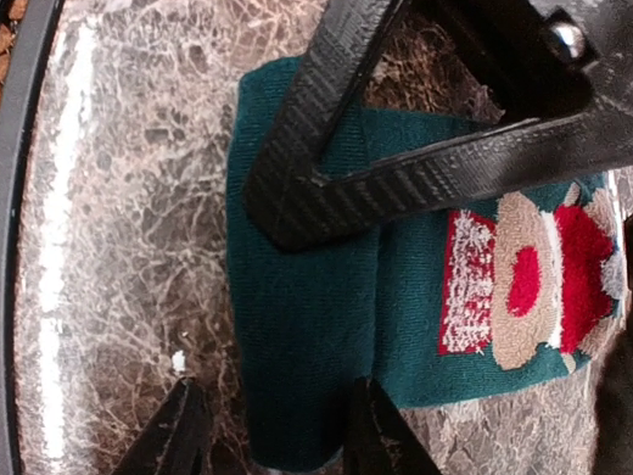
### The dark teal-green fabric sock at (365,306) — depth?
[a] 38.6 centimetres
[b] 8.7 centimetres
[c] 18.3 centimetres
b

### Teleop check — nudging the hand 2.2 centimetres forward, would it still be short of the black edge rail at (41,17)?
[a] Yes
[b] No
a

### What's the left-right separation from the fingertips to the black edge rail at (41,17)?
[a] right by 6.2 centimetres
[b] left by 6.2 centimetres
b

